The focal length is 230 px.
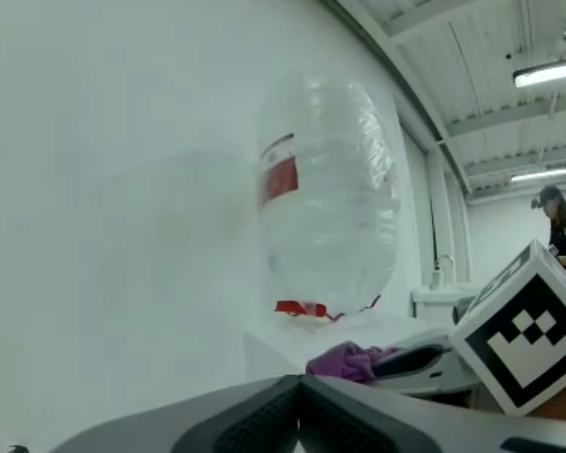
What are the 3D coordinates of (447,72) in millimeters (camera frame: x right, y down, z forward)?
(1783, -1789, 1990)

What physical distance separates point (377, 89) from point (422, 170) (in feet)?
5.66

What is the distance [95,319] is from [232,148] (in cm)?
50.2

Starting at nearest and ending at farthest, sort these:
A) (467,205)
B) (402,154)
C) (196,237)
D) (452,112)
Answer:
(196,237), (402,154), (452,112), (467,205)

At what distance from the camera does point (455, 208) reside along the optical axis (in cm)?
316.4

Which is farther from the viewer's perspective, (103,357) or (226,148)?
(226,148)

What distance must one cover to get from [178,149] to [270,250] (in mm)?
325

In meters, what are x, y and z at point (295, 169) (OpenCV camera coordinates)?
(0.020, -0.093, 0.368)

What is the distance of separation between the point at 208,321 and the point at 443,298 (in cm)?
127.8

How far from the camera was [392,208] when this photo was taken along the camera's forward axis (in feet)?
1.24

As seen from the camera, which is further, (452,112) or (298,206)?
(452,112)

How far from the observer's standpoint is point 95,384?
0.972 feet

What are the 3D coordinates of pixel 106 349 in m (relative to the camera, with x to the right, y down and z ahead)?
(-0.340, 0.220, 0.329)

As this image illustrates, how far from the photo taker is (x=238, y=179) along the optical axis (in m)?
0.59

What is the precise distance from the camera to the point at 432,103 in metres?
2.39

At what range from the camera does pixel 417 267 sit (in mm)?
1396

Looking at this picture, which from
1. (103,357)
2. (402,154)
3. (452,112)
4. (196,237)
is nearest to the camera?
(103,357)

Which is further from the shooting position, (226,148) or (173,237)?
(226,148)

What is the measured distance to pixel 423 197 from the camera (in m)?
2.59

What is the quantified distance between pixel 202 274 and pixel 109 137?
351 millimetres

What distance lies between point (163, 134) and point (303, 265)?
0.42 meters

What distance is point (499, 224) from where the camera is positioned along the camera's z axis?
11.345ft

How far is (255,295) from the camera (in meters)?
0.56
